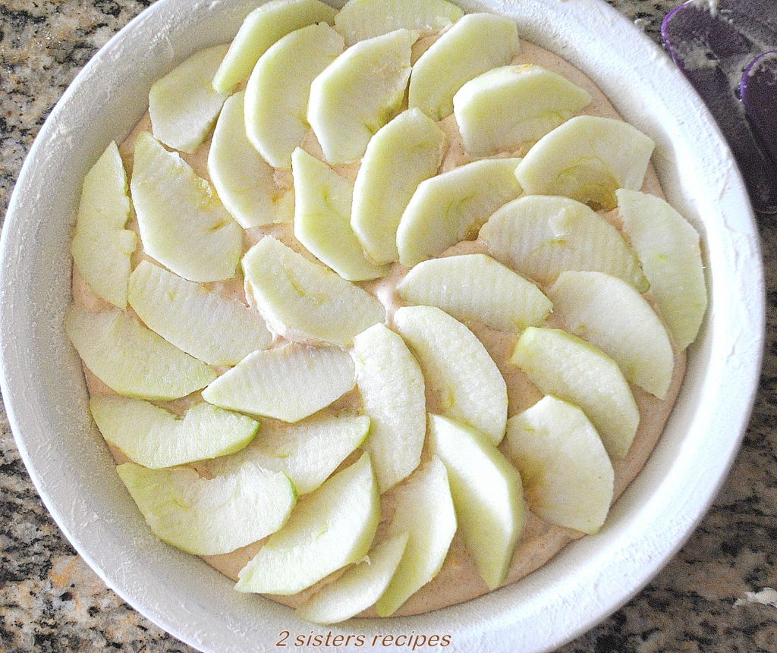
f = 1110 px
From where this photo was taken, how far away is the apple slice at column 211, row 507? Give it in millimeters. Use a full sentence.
The estimated depth of the apple slice at column 211, row 507 from the camera is 404 mm.
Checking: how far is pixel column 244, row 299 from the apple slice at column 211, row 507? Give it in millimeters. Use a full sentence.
Measured in 3D, the distance from pixel column 244, row 299 to the apple slice at column 211, row 507 is 77 mm.
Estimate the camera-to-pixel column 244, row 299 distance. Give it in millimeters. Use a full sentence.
Pixel column 244, row 299 appears at a camera distance of 415 mm.
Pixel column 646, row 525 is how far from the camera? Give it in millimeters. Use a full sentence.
Pixel column 646, row 525 sits 382 mm from the camera.
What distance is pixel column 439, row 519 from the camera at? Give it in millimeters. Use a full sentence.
The z-distance from the camera to pixel column 439, row 519 is 384 mm.
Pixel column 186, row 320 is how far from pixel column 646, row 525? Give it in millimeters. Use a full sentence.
A straight line from pixel column 646, row 525 to pixel column 186, row 320 would be 180 mm long.
